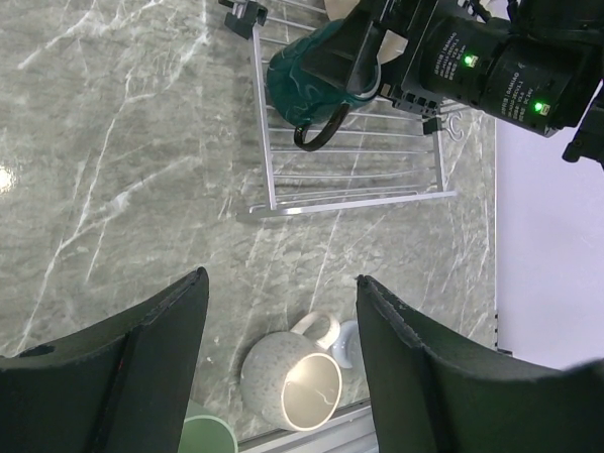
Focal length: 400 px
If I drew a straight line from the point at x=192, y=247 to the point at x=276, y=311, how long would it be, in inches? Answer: About 5.1 in.
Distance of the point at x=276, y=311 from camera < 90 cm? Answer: Yes
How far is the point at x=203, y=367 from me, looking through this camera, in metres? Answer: I'd estimate 0.411 m.
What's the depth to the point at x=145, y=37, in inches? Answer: Looks like 15.0 in.
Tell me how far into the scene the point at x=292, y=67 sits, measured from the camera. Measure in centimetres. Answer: The camera is 37.8 cm from the point at x=292, y=67.
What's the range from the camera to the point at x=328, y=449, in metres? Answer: I'd estimate 0.513 m.
